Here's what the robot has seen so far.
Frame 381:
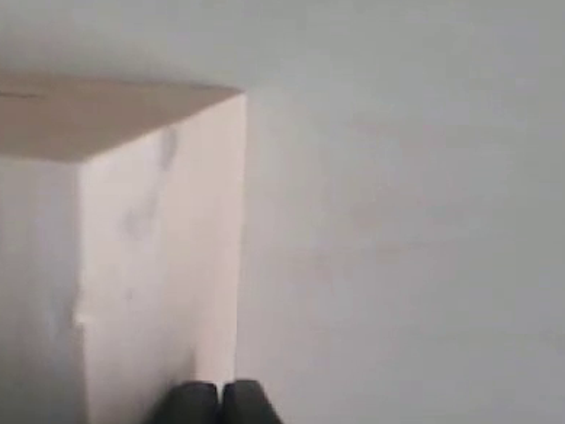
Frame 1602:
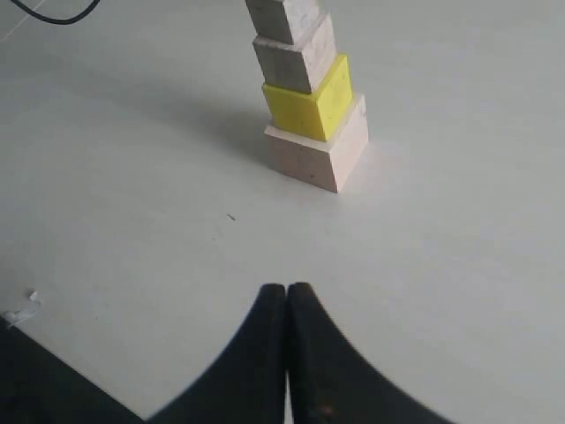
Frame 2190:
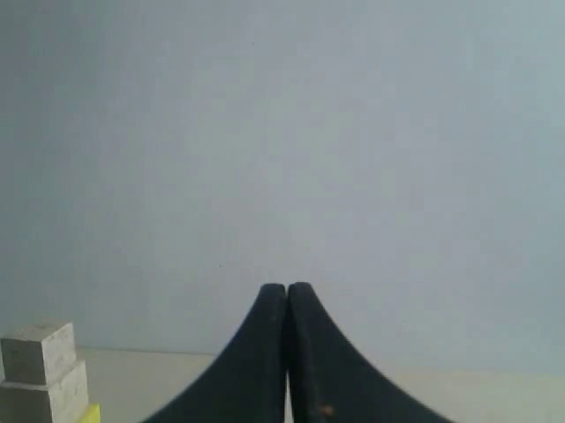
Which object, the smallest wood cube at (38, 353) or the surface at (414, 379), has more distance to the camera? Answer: surface at (414, 379)
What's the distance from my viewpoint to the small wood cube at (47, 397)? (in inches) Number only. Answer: 13.9
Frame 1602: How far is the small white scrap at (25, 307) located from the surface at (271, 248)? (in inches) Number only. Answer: 11.6
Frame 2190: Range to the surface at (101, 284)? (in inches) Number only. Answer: 30.4
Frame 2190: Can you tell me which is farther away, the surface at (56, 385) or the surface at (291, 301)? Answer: surface at (56, 385)
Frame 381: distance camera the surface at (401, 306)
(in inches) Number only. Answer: 6.4
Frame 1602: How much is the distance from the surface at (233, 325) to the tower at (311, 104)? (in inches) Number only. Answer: 9.1
